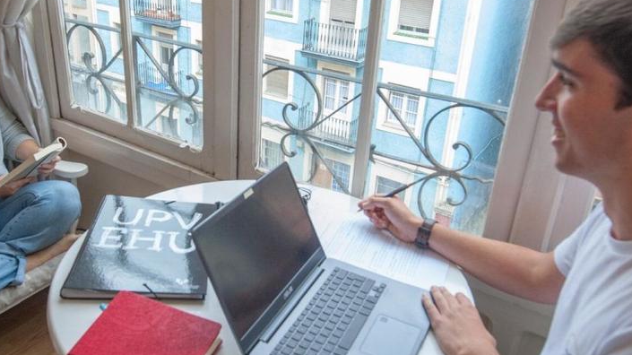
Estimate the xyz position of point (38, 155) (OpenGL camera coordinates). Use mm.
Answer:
(-801, 64, -1609)

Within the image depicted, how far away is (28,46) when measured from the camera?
197 centimetres

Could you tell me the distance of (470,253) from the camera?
1215mm

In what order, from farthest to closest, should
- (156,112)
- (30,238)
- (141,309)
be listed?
(156,112) → (30,238) → (141,309)

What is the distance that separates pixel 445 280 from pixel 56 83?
1.71m

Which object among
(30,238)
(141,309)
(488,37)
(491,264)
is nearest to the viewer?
(141,309)

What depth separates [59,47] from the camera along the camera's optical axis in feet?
6.94

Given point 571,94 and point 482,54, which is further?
point 482,54

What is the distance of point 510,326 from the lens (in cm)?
151

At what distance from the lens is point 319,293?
1.09 m

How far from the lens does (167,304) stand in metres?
1.05

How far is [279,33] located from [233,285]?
0.95m

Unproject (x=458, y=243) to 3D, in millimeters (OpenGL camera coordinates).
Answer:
(292, -138, -1234)

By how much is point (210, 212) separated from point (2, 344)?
1090 mm

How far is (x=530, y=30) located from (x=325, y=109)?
1.94 ft

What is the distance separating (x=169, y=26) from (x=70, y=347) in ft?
4.03

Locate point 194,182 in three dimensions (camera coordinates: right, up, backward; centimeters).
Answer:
(-41, -2, -191)

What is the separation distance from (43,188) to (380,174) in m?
1.05

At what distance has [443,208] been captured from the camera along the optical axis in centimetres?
162

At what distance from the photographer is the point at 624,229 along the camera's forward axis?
32.9 inches

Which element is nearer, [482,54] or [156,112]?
[482,54]

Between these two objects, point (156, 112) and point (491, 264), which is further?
point (156, 112)

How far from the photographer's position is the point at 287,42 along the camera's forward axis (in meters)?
1.67
